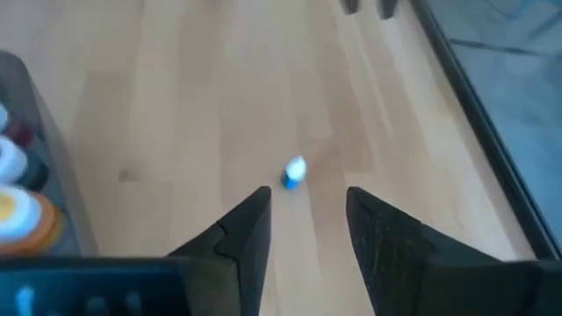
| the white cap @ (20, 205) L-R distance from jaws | Left: 146 millimeters |
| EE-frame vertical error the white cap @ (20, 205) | Down: 20 millimeters |
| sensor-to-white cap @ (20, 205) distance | 148 millimeters |
